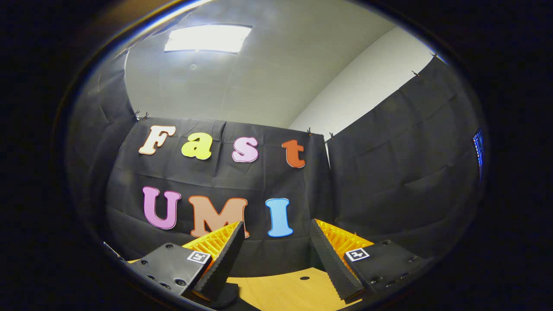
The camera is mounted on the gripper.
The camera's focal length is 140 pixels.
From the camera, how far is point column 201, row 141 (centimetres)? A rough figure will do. About 92cm
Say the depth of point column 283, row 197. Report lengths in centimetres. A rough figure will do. About 91cm
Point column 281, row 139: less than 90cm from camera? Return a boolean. False
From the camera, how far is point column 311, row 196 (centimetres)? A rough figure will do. About 97cm
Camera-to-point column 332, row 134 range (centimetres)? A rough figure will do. About 135cm
